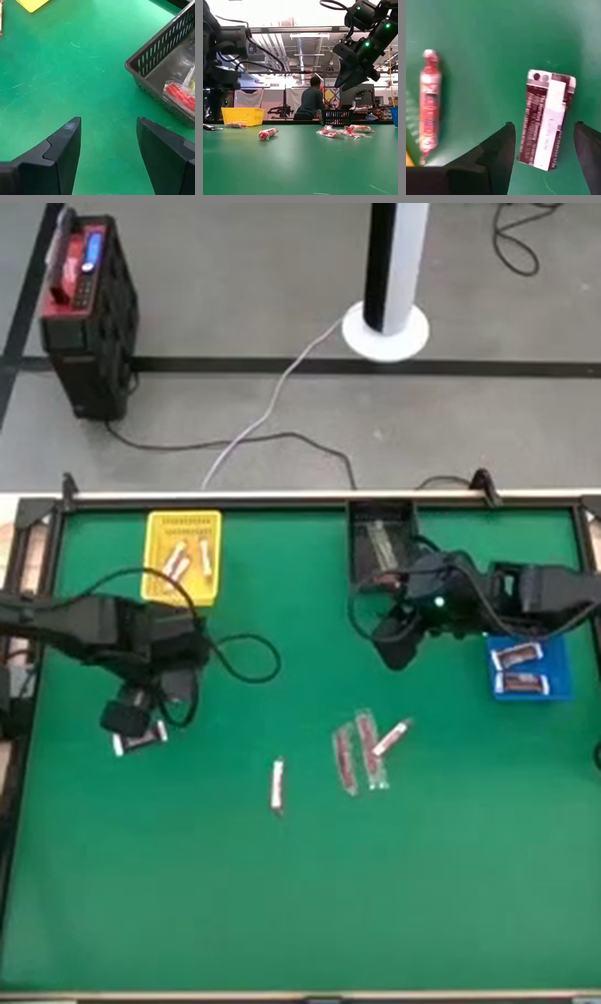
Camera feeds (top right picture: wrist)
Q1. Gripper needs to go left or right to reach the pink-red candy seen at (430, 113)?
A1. left

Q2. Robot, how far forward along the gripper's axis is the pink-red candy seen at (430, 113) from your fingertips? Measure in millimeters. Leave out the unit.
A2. 21

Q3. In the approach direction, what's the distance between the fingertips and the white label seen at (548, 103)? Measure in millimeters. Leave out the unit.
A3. 10

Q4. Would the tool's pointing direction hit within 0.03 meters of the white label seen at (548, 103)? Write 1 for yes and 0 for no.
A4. 1

